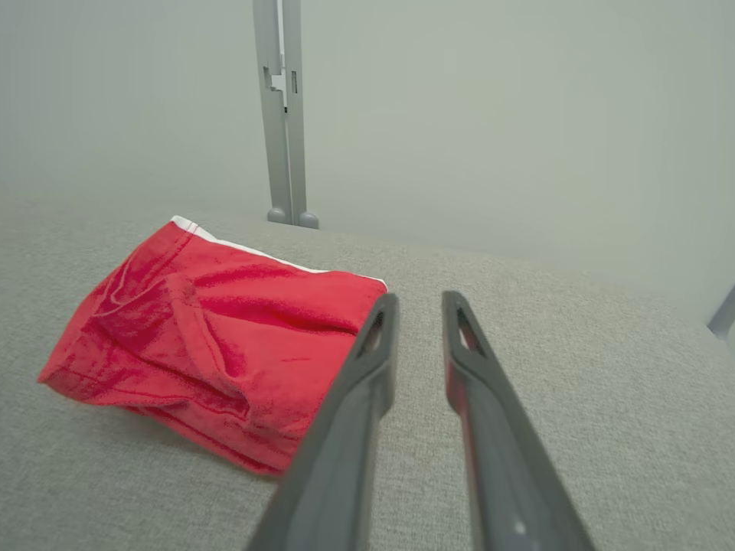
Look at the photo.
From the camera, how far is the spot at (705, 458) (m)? 0.216
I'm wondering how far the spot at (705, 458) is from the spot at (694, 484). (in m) 0.026
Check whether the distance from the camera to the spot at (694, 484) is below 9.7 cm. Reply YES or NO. NO
